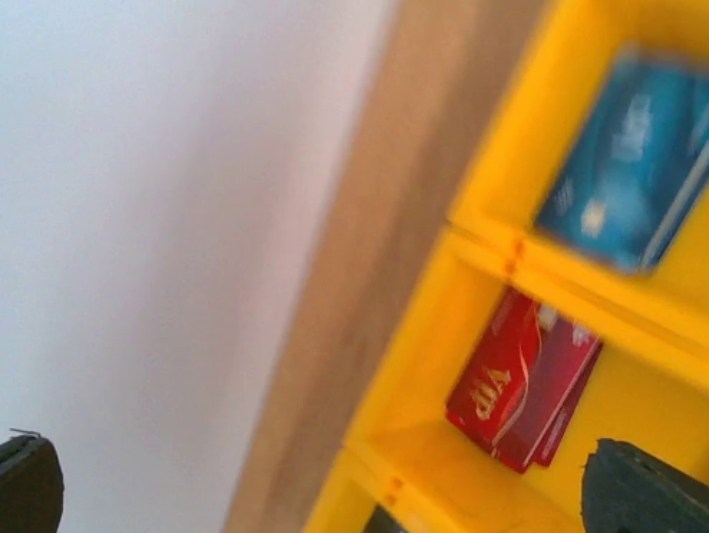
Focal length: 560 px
Could you tell me how far apart the surface at (683,469) and the surface at (38,446) really are?

roughly 11.2 in

between the surface at (251,292) and the surface at (38,446) which is further from camera

the surface at (251,292)

What's the depth to the surface at (604,374)?

roughly 11.6 in

